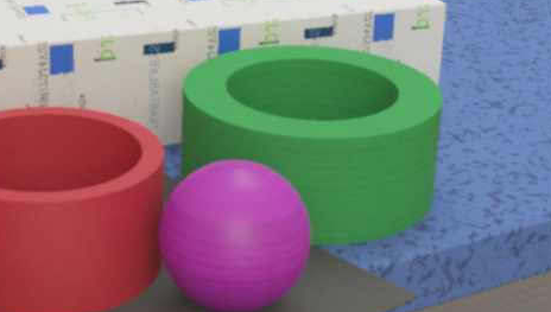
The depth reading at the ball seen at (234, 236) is 50.1 centimeters.
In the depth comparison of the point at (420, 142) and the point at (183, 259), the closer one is the point at (183, 259).
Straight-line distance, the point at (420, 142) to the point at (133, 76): 14.3 centimeters.
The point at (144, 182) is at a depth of 52.6 centimeters.
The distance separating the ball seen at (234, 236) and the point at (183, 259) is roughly 2.2 centimeters.
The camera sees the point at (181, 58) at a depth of 66.0 centimeters.
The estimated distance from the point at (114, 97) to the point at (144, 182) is 13.6 centimeters.
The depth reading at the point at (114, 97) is 65.4 centimeters.
